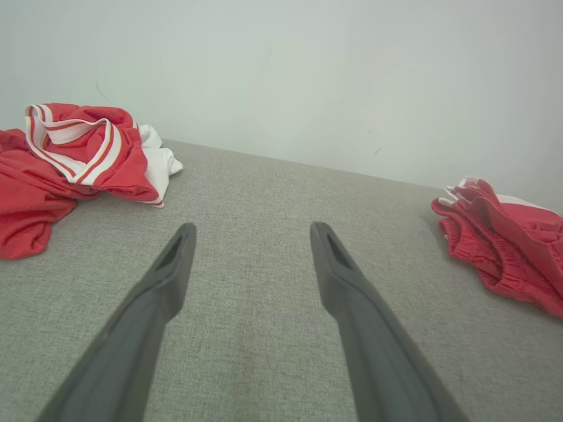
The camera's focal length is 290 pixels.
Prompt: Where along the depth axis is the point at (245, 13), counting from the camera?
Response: 50.4 centimeters.

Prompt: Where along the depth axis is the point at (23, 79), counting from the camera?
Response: 50.6 centimeters.

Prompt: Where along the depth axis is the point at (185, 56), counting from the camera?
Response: 52.4 centimeters.

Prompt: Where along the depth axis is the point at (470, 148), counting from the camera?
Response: 65.6 centimeters.

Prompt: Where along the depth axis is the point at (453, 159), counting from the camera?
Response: 66.4 centimeters.

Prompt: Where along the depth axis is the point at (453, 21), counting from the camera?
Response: 53.8 centimeters.

